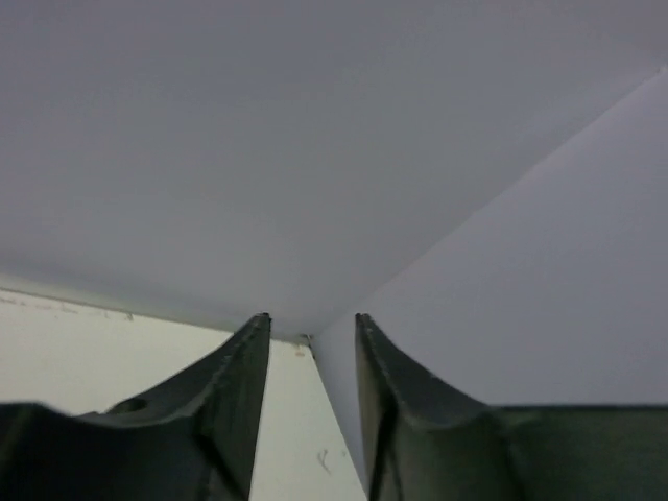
<question>Of the spot at pixel (22, 71) and the spot at pixel (531, 468), which sits deeper in the scene?</question>
<answer>The spot at pixel (22, 71)</answer>
<question>which of the spot at pixel (153, 66) and the spot at pixel (148, 394) does the camera see from farther away</question>
<answer>The spot at pixel (153, 66)</answer>
<question>So is the spot at pixel (127, 99) further from the camera than 20 cm, would you say? Yes or no?</question>
<answer>Yes</answer>
<question>How far off is the spot at pixel (352, 332) from whoever took this picture? Use cm.</question>
<answer>98.1 cm</answer>
<question>What is the depth value of the spot at pixel (54, 402)? Use cm.</question>
<answer>46.8 cm</answer>
